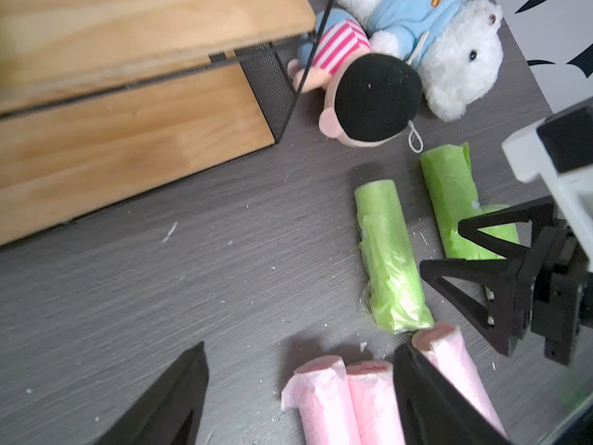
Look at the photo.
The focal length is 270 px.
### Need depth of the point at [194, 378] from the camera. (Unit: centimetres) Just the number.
8.9

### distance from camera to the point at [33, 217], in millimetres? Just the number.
243

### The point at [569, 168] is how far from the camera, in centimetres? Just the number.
16.1

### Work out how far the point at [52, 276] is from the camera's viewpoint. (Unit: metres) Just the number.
0.250

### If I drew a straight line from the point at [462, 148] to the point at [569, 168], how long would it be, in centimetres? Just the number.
20.3

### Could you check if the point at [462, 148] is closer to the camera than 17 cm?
nope

